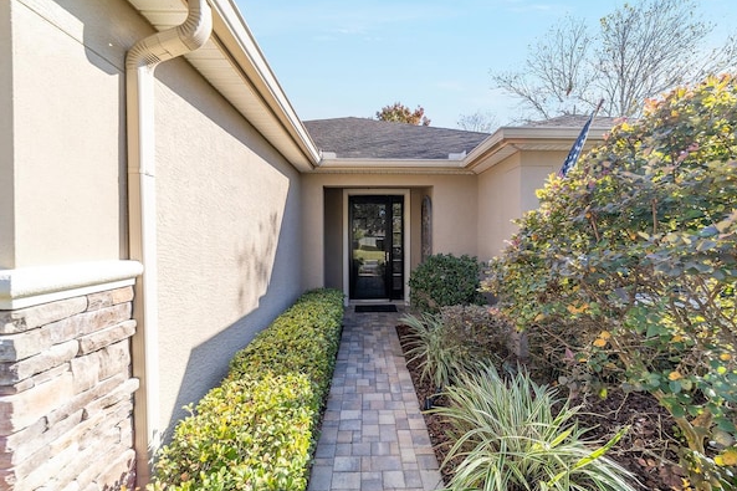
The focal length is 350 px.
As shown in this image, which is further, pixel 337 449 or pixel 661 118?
pixel 337 449

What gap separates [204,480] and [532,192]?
506 cm

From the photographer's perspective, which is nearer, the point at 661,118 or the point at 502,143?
the point at 661,118

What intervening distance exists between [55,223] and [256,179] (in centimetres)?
309

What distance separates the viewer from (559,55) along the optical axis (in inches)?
624

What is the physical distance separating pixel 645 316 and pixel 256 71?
3446 millimetres

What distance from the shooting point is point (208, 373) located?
3.34 metres

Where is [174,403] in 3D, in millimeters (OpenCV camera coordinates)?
(-1459, 1191, 2710)

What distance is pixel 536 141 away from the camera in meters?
4.82

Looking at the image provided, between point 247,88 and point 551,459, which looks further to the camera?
point 247,88

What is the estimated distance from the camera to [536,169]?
5.11 m

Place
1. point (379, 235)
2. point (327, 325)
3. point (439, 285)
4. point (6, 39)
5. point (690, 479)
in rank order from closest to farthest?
point (6, 39), point (690, 479), point (327, 325), point (439, 285), point (379, 235)

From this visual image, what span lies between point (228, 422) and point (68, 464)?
0.86 meters

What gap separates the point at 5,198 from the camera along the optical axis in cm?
151

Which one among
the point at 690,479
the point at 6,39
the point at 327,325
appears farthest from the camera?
the point at 327,325

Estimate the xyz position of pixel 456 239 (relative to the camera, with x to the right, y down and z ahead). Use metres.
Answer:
(1.90, -0.13, 7.46)

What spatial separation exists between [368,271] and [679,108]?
7.32 m

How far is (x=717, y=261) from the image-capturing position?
5.70 ft

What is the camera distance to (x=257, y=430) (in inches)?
91.5

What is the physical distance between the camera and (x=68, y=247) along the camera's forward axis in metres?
1.80

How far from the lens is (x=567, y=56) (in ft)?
51.7

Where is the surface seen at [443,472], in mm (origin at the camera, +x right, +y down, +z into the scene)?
(614, 1858, 2879)

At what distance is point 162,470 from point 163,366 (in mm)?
682
